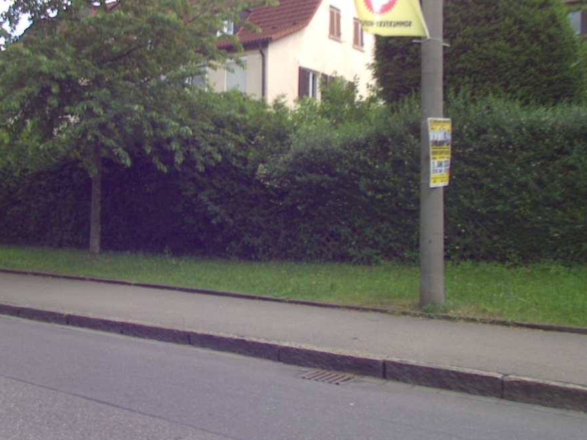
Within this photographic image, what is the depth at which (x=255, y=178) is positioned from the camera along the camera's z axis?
14168 millimetres

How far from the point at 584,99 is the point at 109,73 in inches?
353

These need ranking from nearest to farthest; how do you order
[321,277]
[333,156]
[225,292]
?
[225,292]
[321,277]
[333,156]

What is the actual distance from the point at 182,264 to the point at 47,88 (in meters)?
4.42

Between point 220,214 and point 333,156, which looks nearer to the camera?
point 333,156

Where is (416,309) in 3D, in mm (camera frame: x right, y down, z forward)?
(1527, 1114, 9118)

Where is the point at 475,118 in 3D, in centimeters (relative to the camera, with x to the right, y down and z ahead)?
(302, -170, 1217)

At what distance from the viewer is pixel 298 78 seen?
81.1ft

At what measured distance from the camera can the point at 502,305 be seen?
29.8 feet

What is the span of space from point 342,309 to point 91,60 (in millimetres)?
6959

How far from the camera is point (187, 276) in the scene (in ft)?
39.4

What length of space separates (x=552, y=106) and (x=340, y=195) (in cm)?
411

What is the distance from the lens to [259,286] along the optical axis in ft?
35.8

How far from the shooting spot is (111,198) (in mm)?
16440

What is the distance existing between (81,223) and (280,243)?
6.08 meters

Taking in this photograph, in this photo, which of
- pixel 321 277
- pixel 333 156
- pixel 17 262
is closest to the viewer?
pixel 321 277

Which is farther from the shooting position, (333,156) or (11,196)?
(11,196)

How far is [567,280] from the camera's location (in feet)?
34.1

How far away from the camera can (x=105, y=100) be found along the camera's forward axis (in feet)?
39.5

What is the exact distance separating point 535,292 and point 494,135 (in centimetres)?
331

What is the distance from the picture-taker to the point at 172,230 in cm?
1568

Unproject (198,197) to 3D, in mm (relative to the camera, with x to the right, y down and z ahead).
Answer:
(-2164, -494, 15023)
